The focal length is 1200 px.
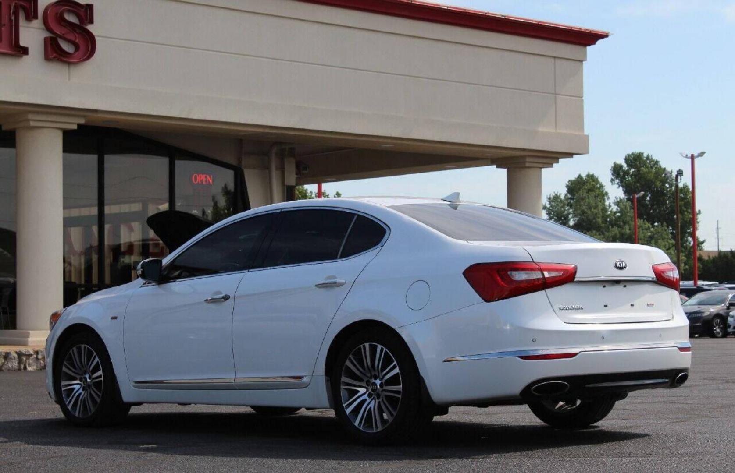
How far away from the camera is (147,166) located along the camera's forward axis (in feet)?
70.7

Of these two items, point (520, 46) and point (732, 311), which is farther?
point (732, 311)

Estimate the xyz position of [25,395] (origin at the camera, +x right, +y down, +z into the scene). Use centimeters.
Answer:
(-349, 163, 1227)

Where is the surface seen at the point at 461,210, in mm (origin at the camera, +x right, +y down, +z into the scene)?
(641, -181, 8188)

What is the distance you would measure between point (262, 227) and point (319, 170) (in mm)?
18456

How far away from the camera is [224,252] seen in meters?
8.66

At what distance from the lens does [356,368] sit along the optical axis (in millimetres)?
7477

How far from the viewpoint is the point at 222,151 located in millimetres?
23250

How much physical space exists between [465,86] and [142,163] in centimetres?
601

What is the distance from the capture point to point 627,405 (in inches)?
408

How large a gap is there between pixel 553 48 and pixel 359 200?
52.4ft

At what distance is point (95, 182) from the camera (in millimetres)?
20656

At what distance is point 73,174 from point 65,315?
1129 centimetres

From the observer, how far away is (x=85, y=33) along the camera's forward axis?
57.2ft

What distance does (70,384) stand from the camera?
9367 millimetres

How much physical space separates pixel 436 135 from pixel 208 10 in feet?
15.8

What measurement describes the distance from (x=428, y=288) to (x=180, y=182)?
15691 mm

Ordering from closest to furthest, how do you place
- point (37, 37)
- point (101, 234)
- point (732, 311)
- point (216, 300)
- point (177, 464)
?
point (177, 464)
point (216, 300)
point (37, 37)
point (101, 234)
point (732, 311)

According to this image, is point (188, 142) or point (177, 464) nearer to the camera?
point (177, 464)

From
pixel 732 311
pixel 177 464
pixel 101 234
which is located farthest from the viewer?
pixel 732 311

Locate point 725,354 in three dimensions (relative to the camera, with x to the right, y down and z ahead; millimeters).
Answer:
(6072, 2004, 20375)

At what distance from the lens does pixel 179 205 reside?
880 inches

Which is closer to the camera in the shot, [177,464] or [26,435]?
[177,464]
